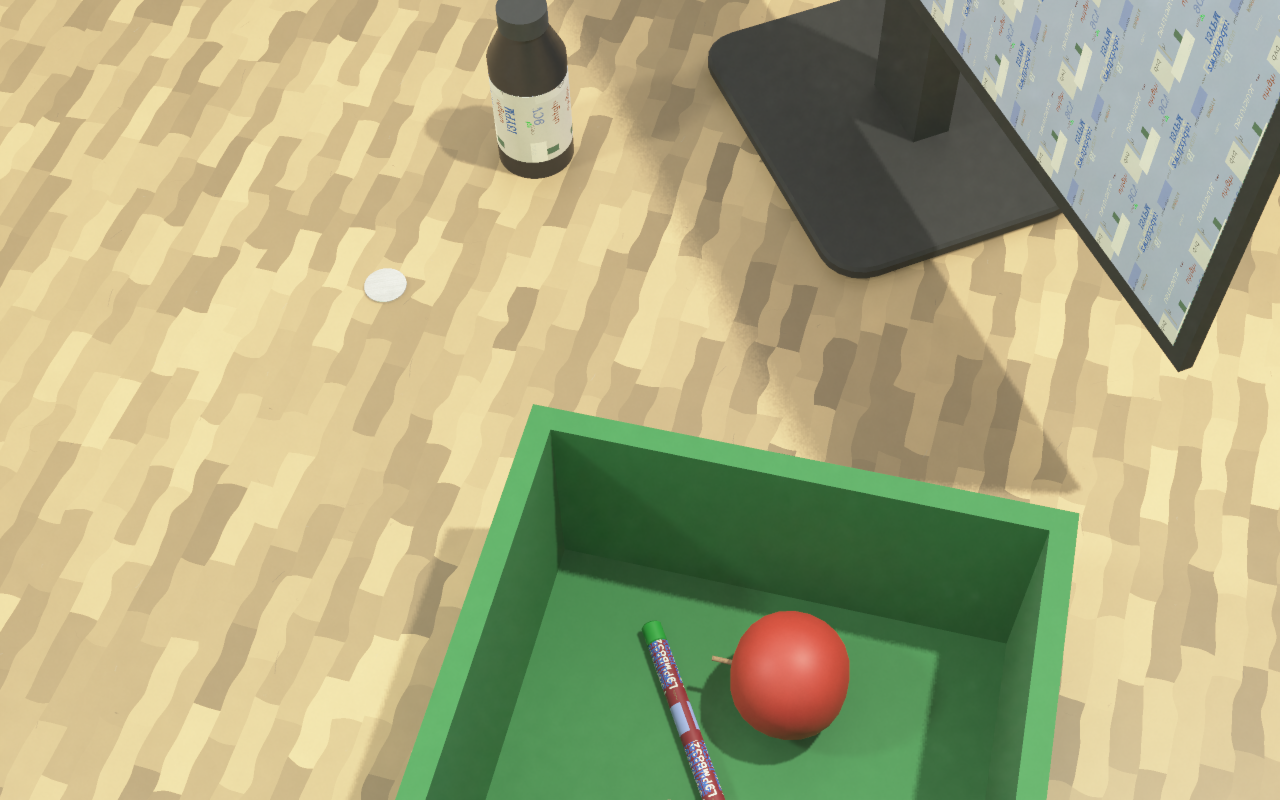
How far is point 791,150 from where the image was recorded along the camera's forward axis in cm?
101.4

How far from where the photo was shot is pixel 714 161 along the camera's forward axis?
1.02 metres

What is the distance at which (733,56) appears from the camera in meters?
1.06

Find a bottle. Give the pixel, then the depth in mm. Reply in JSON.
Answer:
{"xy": [530, 90], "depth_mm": 954}

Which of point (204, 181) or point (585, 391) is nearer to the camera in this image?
point (585, 391)

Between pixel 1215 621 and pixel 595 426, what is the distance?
34.2 centimetres

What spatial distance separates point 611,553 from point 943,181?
0.33m

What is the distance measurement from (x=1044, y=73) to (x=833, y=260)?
194 millimetres

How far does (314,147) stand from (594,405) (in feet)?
0.90

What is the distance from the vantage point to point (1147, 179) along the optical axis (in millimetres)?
751

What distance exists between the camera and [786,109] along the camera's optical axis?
3.391 feet

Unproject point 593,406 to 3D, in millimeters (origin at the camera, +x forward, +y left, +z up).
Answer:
(919, 26, -4)

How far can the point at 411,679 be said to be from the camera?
0.83 meters

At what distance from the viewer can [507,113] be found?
975 mm

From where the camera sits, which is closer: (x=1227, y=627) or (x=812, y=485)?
(x=812, y=485)

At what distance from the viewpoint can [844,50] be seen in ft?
3.49

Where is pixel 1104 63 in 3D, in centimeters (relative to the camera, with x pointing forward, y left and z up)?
(75.4, -21.7, 15.7)
